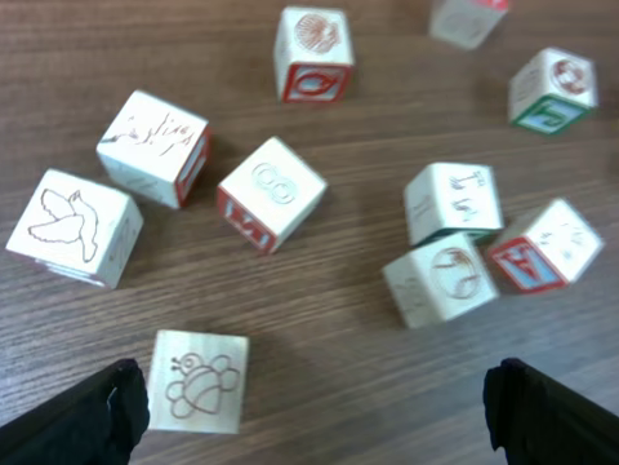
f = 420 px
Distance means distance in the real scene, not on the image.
distance from pixel <299, 295> to pixel <437, 305> is roughly 5.9 centimeters
The depth at pixel <212, 268> is 18.1 centimeters.
The picture puts pixel <145, 66> at a depth of 20.3 centimeters.
From pixel <351, 230> to pixel <145, 66> it is 12.7 centimeters.
Pixel <521, 137> and pixel <212, 268> are 19.0 centimeters apart.
